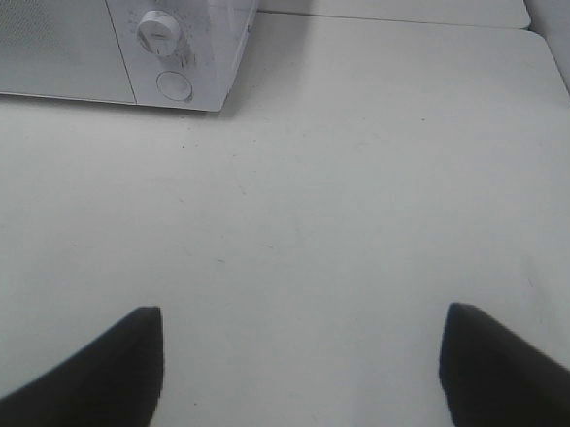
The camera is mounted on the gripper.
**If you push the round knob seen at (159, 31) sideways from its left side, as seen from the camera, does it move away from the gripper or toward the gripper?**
Toward the gripper

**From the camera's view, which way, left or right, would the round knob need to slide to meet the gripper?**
Right

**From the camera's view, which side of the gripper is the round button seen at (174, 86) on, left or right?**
Left

